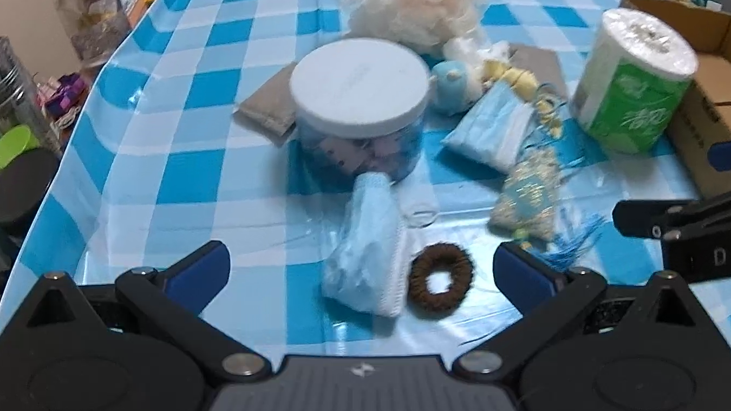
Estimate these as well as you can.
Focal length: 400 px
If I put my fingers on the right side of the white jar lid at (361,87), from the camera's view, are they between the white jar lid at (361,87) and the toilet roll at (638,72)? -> yes
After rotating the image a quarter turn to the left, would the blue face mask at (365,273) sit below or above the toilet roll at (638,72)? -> below
